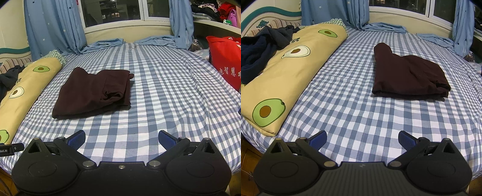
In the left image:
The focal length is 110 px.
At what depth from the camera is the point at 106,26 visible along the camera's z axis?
118.5cm

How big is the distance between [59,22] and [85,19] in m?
0.375

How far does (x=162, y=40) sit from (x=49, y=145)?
1.414m

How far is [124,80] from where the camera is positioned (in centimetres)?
45.9

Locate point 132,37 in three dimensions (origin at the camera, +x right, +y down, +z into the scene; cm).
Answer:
(13.3, -86.5, 128.4)

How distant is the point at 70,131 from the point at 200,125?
45.8cm

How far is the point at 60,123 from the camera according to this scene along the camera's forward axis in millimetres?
409

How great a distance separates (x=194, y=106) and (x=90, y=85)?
1.556 ft

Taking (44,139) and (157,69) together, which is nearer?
(44,139)

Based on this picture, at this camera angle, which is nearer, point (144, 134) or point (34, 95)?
point (144, 134)

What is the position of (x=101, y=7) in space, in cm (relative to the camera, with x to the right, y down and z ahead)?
(-28.2, -130.4, 109.6)

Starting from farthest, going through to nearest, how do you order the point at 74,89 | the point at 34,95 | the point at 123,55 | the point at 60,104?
the point at 123,55 → the point at 34,95 → the point at 74,89 → the point at 60,104

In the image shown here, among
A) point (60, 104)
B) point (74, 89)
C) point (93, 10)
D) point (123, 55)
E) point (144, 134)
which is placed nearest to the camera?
point (144, 134)

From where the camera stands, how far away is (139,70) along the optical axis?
0.662 meters

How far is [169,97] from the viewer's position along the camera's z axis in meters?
0.448

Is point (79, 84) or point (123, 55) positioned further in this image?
point (123, 55)

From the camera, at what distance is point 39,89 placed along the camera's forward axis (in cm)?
61.9

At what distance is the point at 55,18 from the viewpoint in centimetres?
93.1

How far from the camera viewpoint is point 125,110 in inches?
16.76

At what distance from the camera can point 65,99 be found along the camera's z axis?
0.428 meters

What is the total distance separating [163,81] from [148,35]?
1.056 meters

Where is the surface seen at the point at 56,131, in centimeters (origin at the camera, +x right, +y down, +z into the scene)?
(-25.8, 10.8, 37.6)

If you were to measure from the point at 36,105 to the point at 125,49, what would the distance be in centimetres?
94.0
